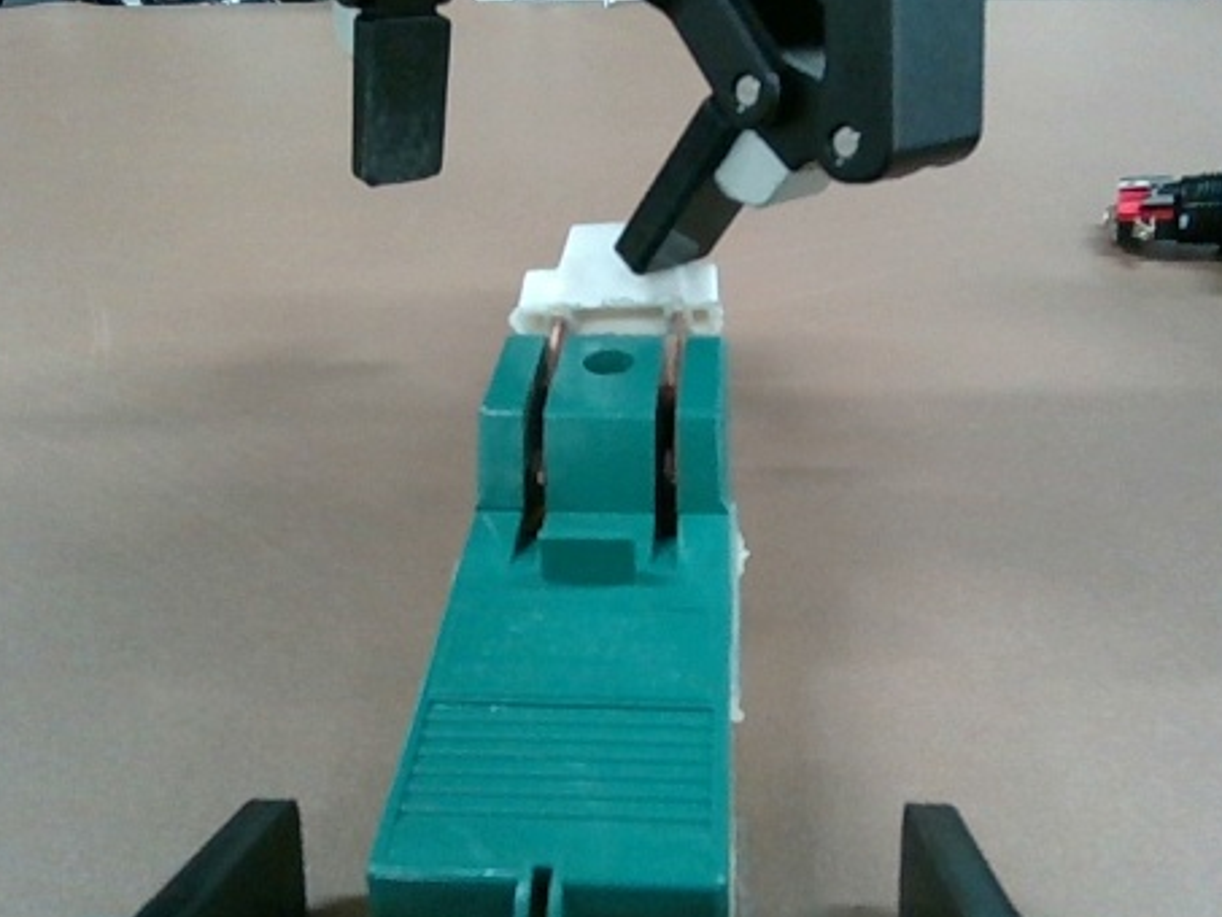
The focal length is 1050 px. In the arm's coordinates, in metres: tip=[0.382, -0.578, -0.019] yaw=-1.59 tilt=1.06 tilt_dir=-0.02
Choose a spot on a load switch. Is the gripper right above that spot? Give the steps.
Load switch: pixel (570, 705)
Going straight down, the gripper lands at: (598, 867)
Gap right in the picture ≈ -0.002 m
Gap up in the picture ≈ -0.002 m
Picture right, in the arm's axes = (cos(yaw), sin(yaw)) = (cos(-1.59), sin(-1.59)) = (-0.019, -1.000)
Picture up, in the arm's axes = (-sin(yaw), cos(yaw)) = (1.000, -0.019)
Move = gap right × picture right + gap up × picture up = -0.002 × (-0.019, -1.000) + (-0.002) × (1.000, -0.019) = (-0.002, 0.002) m
New position = tip + move = (0.382, -0.578) + (-0.002, 0.002) = (0.380, -0.576) m
Length of the move = √((-0.002)² + 0.002²) = 0.003 m
Lined up (within 0.02 m)? 0.003 < 0.02, so yes
